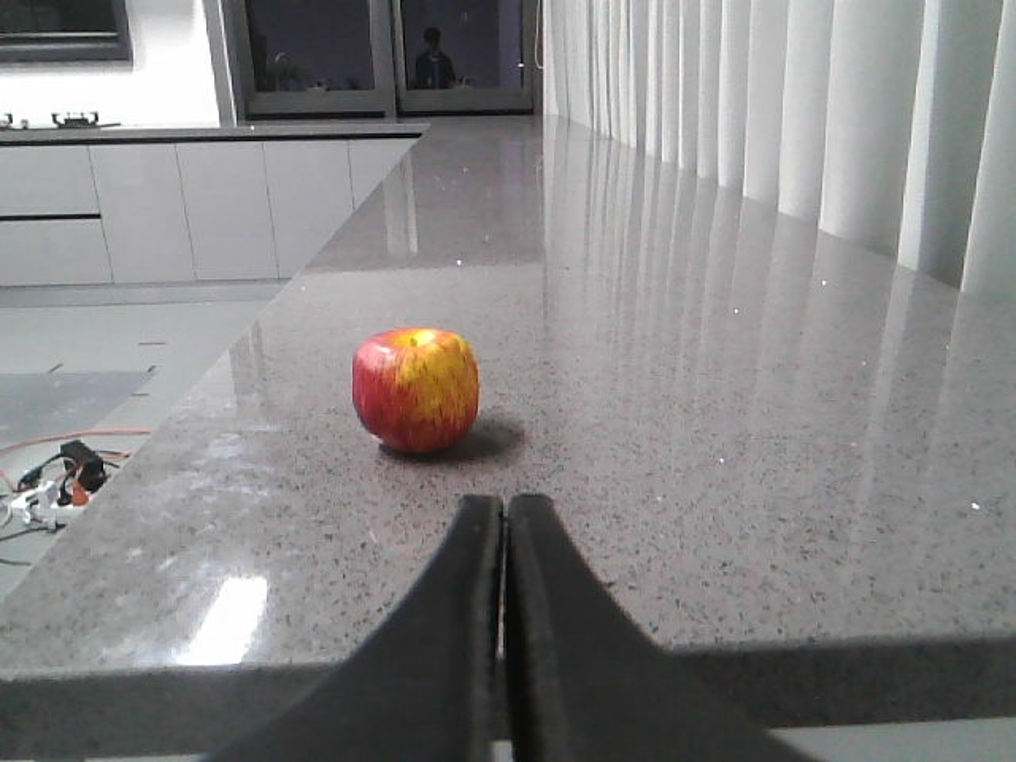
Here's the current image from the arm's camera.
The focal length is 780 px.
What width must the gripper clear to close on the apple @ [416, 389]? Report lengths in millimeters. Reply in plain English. In reality, the apple @ [416, 389] is 70 mm wide.
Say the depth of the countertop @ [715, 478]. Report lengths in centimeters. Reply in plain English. Seen from the camera, the countertop @ [715, 478] lies at a depth of 40.6 cm.
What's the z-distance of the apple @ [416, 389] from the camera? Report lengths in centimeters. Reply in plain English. The apple @ [416, 389] is at a depth of 41.8 cm.
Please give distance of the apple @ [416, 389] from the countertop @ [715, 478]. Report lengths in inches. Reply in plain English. The straight-line distance between the apple @ [416, 389] and the countertop @ [715, 478] is 6.4 in.
